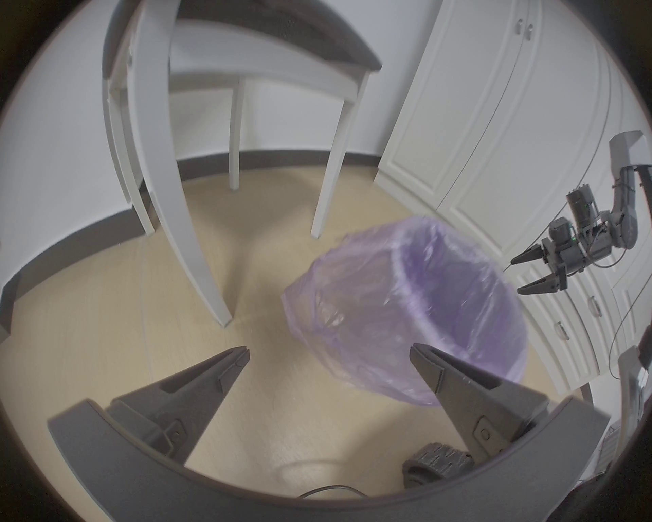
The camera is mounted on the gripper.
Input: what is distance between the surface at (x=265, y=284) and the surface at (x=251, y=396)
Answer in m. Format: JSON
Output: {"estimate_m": 0.225}
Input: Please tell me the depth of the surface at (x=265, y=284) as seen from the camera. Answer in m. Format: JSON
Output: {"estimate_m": 0.378}
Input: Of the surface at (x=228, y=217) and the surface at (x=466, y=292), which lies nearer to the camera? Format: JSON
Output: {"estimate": "surface at (x=466, y=292)"}
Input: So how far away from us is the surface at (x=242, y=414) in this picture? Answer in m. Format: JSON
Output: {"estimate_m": 0.210}
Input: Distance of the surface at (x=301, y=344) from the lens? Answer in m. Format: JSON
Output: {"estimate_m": 0.317}
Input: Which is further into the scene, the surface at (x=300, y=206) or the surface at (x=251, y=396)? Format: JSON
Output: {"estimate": "surface at (x=300, y=206)"}
